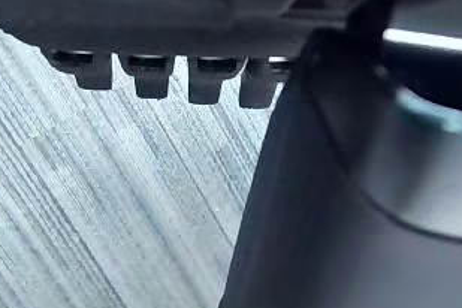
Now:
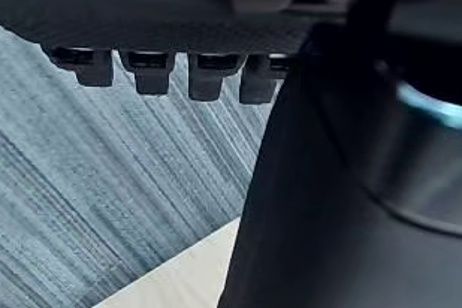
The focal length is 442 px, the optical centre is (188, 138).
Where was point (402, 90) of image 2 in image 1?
on the gripper
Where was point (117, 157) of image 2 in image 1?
[204, 307]
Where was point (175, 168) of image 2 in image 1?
out of view
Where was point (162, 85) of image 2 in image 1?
on the gripper
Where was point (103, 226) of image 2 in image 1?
out of view
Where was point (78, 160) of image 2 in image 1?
out of view
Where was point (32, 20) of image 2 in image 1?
on the gripper
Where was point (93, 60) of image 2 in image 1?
on the gripper
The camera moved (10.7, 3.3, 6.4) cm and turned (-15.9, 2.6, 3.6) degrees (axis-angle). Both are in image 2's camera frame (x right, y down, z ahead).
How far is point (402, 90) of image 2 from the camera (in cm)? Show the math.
Same point in image 1: it moves with the camera, so can't triangulate
Depth by eye ≈ 4.4 cm
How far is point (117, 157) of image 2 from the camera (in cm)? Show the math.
Same point in image 1: (204, 307)
Lens distortion: small
Without the rotation = (204, 307) rotated by (15.9, -2.6, -3.6) degrees = (190, 176)
Parallax in x = 190 − 117 = 73 px
Pixels from centre = 190 − 188 = 2 px
Depth = (focal length × move right − pixels from centre × move ahead) ÷ parallax = (442 × 10.7 − 2 × 6.4) ÷ 73 = (4729.4 − 12.8) ÷ 73 = 4716.6 ÷ 73 = 64.6 cm
